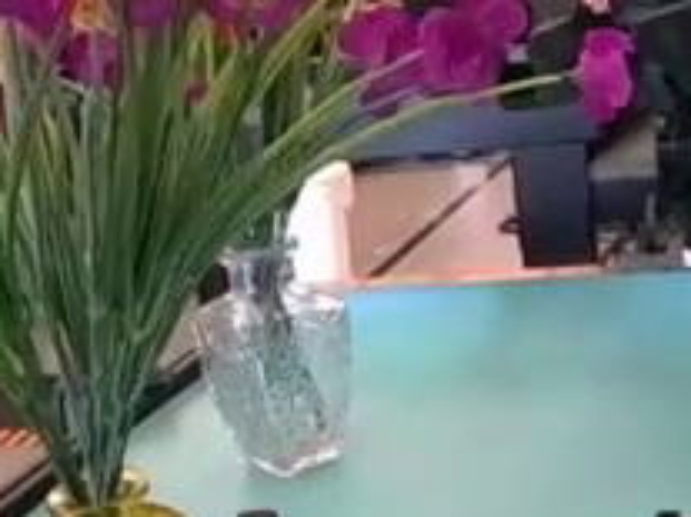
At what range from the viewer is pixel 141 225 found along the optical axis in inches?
13.55

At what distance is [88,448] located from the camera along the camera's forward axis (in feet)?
1.174

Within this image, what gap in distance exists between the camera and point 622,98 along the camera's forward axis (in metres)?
0.316

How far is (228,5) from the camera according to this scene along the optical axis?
13.25 inches

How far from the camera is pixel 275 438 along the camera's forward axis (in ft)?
1.955

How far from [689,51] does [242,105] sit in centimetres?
29.5

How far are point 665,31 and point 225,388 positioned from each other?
0.294 metres

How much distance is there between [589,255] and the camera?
3.677ft

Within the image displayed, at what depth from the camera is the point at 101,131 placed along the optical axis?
13.03 inches

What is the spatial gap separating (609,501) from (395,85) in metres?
0.263

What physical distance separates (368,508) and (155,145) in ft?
0.872

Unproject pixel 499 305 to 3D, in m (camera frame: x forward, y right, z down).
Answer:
(0.831, 0.118, 0.037)

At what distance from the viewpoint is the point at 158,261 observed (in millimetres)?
346

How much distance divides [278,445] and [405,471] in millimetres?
74

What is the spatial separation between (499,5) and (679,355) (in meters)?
0.415

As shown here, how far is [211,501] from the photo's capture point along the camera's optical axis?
577 mm

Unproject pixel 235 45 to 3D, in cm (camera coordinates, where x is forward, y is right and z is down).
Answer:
(34.1, -3.4, -6.5)

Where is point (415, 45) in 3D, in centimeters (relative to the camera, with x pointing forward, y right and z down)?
(33.4, 2.1, -6.4)
